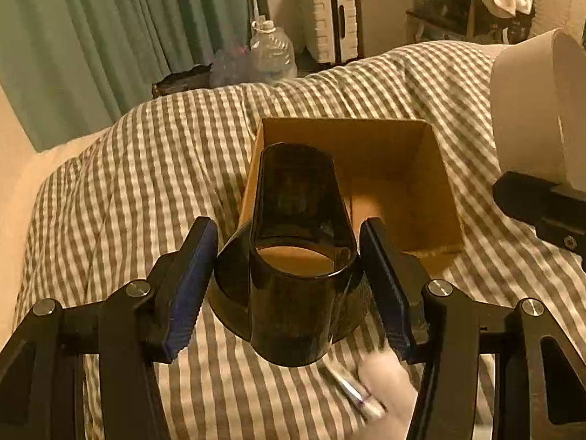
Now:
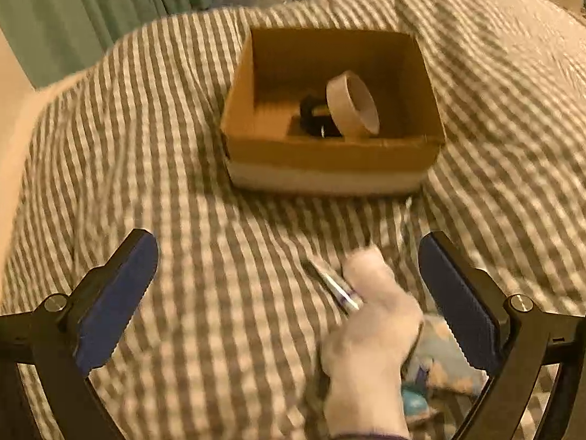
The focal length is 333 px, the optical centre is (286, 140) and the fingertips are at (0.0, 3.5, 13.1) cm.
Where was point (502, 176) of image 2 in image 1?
[517, 276]
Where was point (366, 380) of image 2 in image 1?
out of view
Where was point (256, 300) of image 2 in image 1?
[276, 414]
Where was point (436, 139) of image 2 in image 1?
[455, 248]
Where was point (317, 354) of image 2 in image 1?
out of view
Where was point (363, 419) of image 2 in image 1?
out of view
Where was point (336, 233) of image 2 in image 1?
[350, 332]
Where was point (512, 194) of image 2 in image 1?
[526, 295]
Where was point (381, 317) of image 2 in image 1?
[394, 425]
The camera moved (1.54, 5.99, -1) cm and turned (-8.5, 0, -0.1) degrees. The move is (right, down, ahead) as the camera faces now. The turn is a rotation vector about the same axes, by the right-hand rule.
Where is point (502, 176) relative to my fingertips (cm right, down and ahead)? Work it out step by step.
In image 1: (517, 276)
Lens distortion: too large to triangulate
Estimated depth ≈ 27.3 cm
Right of the camera ≈ 20.9 cm
Down from the camera ≈ 3.5 cm
From the fingertips = (right, down, depth) - fingertips = (20.9, 3.5, 27.3) - (0.0, 3.5, 13.1) = (20.9, 0.0, 14.2) cm
Between the fingers? no
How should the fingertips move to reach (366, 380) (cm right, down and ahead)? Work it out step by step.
In image 1: out of view, so can't triangulate
Estimated depth ≈ 16.1 cm
Right of the camera ≈ 4.9 cm
Down from the camera ≈ 14.7 cm
From the fingertips = (right, down, depth) - fingertips = (4.9, 14.7, 16.1) - (0.0, 3.5, 13.1) = (4.9, 11.2, 3.0) cm
Between the fingers? no
